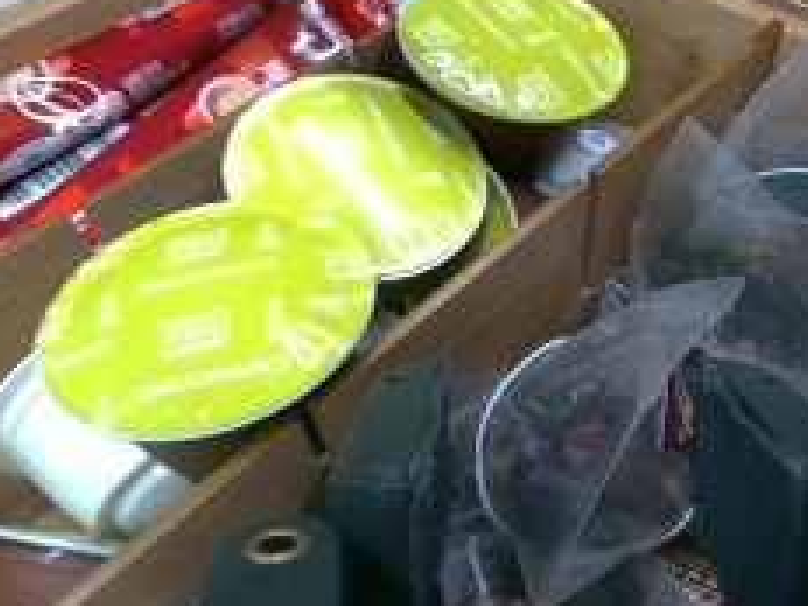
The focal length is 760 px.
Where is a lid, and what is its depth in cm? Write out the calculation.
Location: (204, 320)
Endpoints: (39, 370), (367, 271)
Span in pixels = sqrt((367 - 39)^2 + (370 - 271)^2) = 343 px
True span: about 5.1 cm
Distance = focal length * true span / span in pixels = 760 * 5.1 / 343 = 11.3 cm
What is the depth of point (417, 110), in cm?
16.4
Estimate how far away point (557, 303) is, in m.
0.159
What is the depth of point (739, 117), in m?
0.160
